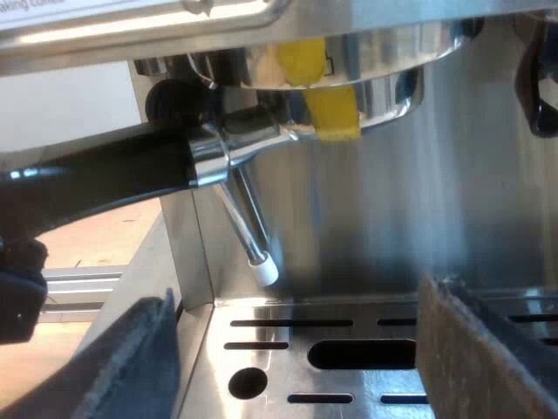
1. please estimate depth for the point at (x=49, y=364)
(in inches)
14.6 in
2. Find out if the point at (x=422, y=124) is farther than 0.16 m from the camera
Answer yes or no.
Yes
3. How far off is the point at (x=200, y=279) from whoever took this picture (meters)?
0.305 m
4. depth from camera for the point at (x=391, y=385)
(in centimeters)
24.1 cm
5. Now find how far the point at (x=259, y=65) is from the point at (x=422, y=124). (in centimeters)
13.1 cm
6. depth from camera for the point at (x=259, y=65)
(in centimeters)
13.9 cm
